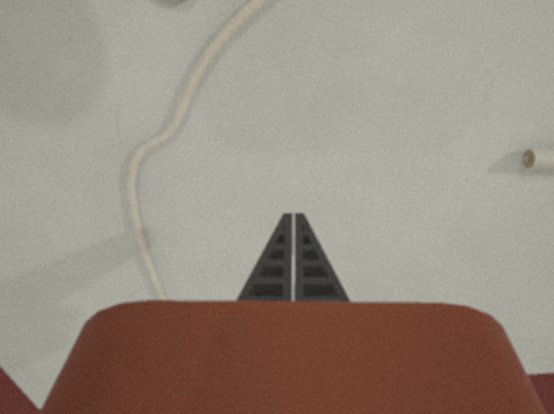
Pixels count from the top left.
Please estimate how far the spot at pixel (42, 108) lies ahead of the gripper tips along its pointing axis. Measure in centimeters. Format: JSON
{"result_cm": 4.6}
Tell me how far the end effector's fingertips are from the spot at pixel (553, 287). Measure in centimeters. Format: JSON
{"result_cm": 20.5}
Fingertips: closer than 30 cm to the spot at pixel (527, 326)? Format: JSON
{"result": true}
